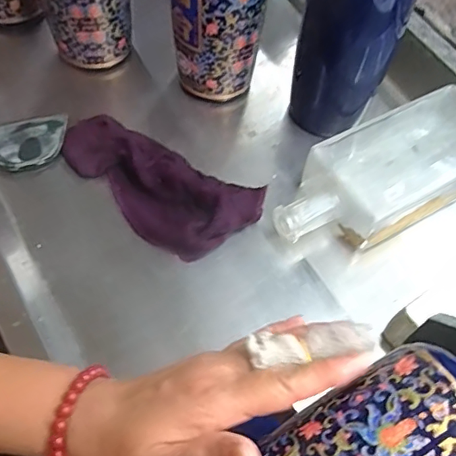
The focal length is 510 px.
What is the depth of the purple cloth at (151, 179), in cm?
45.6
